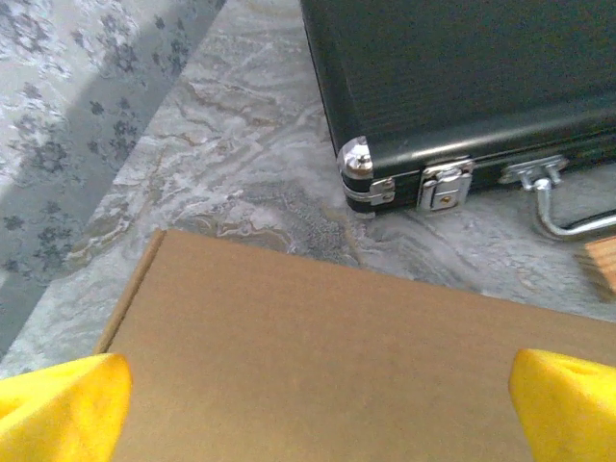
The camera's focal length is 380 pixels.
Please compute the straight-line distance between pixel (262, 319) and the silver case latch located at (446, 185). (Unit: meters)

roughly 0.114 m

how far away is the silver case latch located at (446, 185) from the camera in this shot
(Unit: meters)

I'd say 0.195 m.

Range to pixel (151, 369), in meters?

Roughly 0.165 m.

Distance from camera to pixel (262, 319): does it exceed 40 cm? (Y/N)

N

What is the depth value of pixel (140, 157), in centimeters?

It's about 30.4 cm away.

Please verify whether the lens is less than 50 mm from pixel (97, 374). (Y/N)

N

